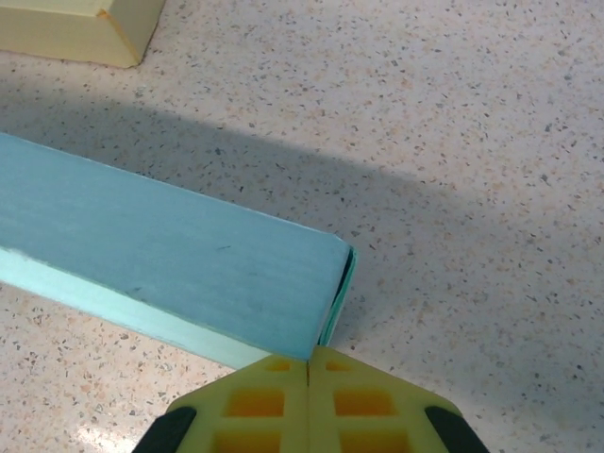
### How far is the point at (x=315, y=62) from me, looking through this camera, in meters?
0.237 meters.

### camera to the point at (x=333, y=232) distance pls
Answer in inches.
8.2 inches.

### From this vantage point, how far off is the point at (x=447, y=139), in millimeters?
216 millimeters.

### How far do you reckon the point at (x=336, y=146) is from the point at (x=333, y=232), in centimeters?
5.3 centimeters.

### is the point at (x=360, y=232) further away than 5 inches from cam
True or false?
True.

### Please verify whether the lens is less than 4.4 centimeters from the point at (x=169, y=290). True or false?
False.

